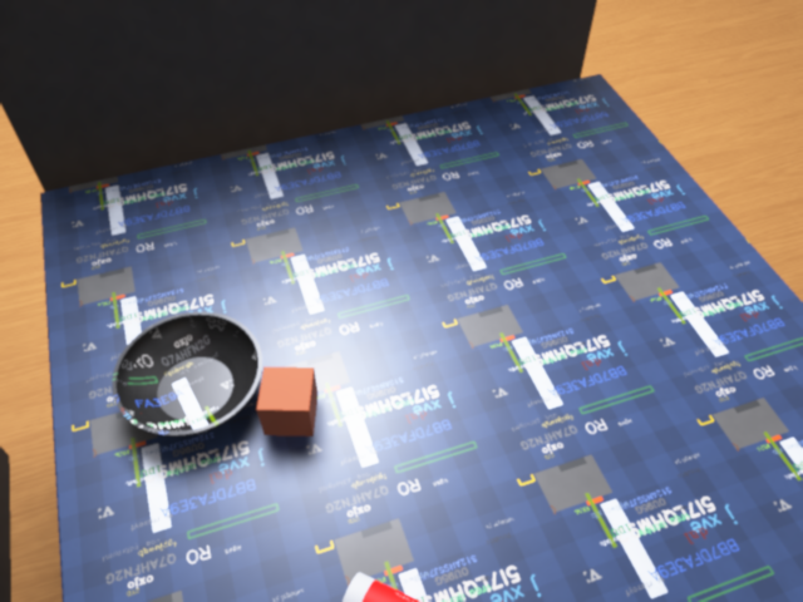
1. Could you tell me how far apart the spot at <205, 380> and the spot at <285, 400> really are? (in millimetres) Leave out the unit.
122
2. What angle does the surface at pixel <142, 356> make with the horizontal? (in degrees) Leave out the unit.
49
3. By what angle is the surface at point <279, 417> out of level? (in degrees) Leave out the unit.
89
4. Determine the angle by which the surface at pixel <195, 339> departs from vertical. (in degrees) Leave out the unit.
50
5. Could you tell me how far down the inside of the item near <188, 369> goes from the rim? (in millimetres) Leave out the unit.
36
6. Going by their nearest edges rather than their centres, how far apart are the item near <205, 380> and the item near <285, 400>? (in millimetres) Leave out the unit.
5
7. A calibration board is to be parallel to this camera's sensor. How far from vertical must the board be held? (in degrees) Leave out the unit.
51
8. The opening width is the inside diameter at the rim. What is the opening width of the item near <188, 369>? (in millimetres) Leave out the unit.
145
